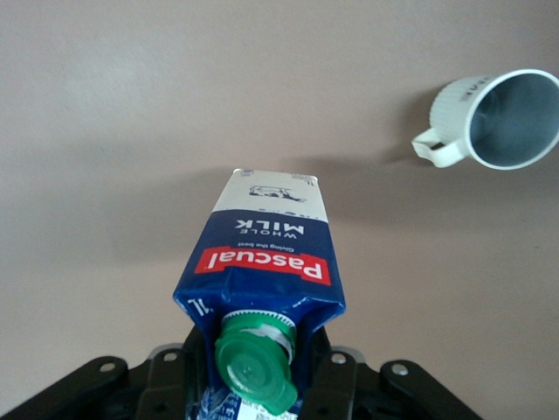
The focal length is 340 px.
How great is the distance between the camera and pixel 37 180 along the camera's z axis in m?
0.426

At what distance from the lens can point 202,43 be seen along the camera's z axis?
0.361 m

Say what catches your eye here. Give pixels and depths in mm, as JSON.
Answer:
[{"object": "green cap", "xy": [255, 372], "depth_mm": 123}, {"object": "milk", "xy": [266, 254], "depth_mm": 156}]

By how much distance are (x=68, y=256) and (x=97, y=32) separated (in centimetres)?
29.0

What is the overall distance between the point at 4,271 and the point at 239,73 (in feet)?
1.424

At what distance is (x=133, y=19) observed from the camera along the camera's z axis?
0.356 metres

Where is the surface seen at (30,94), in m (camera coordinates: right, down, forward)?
(-0.292, -0.138, 0.389)

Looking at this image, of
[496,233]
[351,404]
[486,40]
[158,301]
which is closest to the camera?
[351,404]

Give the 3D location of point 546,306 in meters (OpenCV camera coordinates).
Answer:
(0.358, 0.126, 0.455)

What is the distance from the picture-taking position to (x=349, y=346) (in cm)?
49.4

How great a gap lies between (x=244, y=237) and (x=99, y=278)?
397 millimetres

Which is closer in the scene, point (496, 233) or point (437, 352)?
point (496, 233)

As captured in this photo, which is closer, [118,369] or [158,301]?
[118,369]

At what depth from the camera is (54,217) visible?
443 millimetres

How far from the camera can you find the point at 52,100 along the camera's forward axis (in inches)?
15.35

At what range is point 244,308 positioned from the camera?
0.432 feet

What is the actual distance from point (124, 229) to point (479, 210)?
45.2 cm

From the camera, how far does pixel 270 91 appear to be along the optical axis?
375mm
